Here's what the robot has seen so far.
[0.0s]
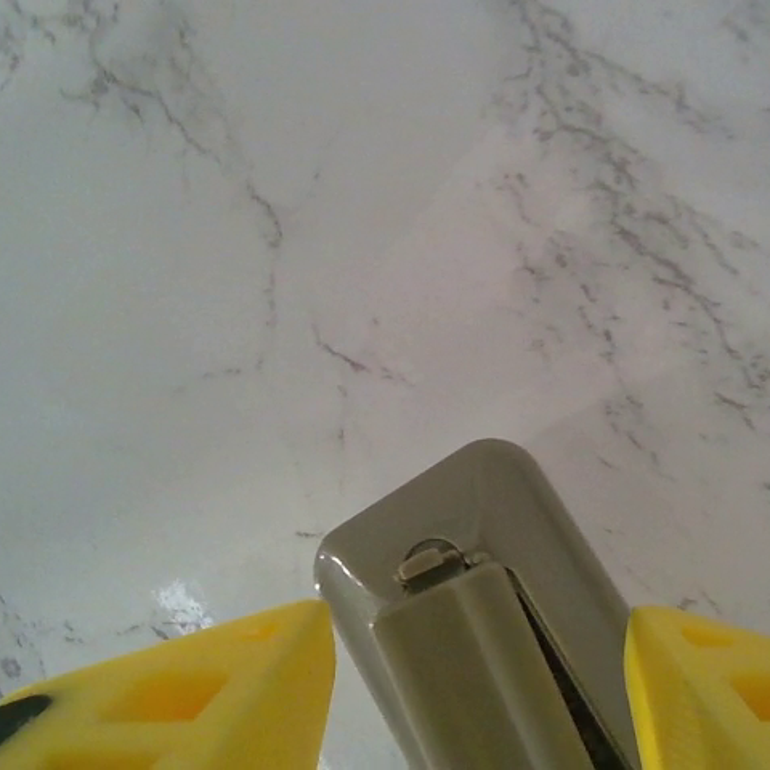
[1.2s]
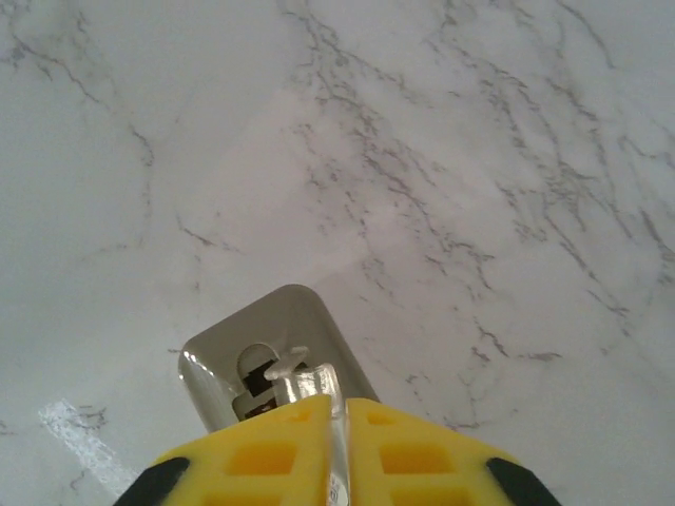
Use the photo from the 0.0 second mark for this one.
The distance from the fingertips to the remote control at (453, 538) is 2 cm.
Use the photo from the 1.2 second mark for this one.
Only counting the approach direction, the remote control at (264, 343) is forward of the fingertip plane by 3 cm.
